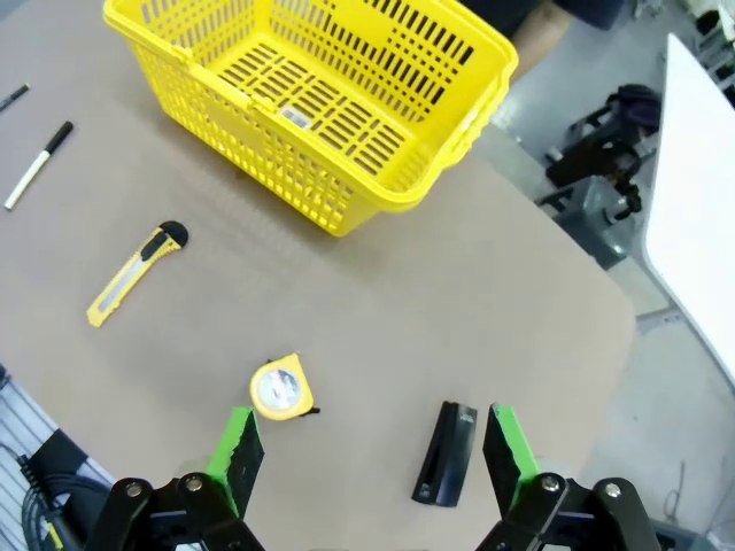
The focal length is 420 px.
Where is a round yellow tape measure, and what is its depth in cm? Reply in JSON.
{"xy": [281, 396], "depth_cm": 39.2}
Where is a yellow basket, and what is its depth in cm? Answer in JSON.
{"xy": [342, 102], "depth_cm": 51.4}
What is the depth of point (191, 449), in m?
0.377
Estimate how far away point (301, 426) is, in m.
0.413
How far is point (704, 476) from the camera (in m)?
1.724
